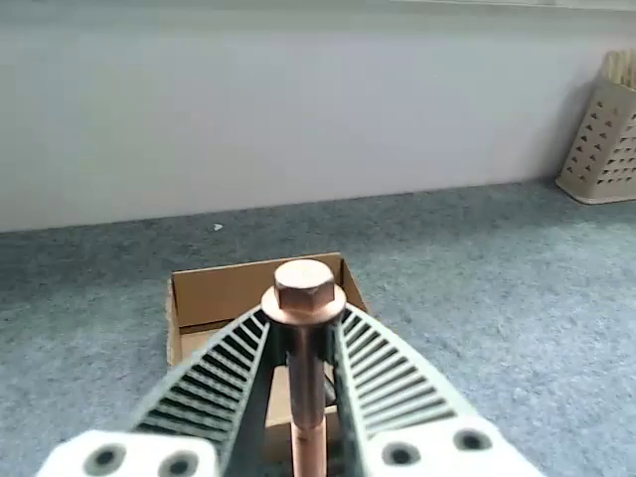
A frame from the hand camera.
How far into the scene is the point at (617, 122), counting from the camera? 22.0 inches
The point at (2, 337) and the point at (323, 144): which is further from the camera? the point at (323, 144)
Is distance camera to the point at (434, 48) smaller than 8 inches? Return a boolean. false
What depth does the camera see the point at (546, 367) at? 15.5 inches
What distance separates the point at (118, 46) from the camera? 16.0 inches
Checking: how far is the point at (450, 363) from my camera right now? 15.3 inches
